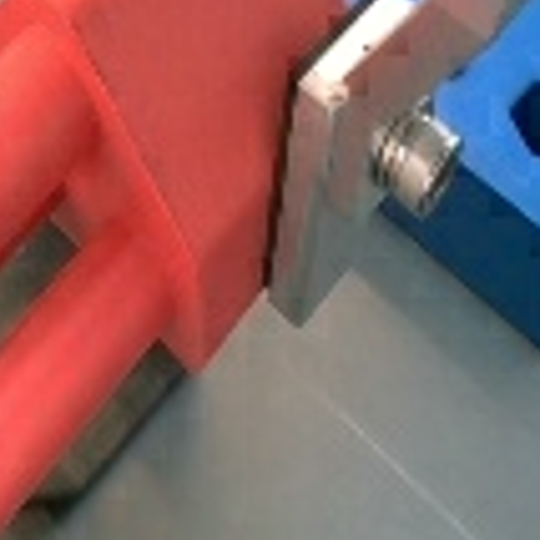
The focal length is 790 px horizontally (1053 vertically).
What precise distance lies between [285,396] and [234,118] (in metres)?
0.248

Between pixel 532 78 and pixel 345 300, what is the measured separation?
0.380 ft

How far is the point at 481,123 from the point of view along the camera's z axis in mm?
373

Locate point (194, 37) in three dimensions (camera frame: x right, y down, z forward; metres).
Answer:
(-0.011, -0.025, 0.112)

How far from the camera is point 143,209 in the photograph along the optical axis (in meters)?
0.115

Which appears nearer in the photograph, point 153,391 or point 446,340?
point 153,391

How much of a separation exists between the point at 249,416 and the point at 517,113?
0.168m

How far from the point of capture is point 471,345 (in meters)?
0.376

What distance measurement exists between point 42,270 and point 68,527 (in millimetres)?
100

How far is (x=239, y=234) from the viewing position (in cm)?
11.9

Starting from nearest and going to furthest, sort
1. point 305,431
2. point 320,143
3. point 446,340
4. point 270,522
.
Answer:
point 320,143
point 270,522
point 305,431
point 446,340

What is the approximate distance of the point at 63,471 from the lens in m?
0.320

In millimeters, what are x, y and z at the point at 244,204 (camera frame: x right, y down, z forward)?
(-4, -7, 118)

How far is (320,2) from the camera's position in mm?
124

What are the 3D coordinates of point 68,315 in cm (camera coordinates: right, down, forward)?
(-3.0, 0.5, 11.6)

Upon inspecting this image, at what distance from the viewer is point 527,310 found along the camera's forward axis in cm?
37.2

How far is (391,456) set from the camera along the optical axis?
34.6 cm

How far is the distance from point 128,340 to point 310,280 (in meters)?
0.030

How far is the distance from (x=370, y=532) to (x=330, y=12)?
233 millimetres

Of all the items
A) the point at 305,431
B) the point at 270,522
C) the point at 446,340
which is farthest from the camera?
the point at 446,340

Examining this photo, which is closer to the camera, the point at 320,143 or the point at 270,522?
the point at 320,143

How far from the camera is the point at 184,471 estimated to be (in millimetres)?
335
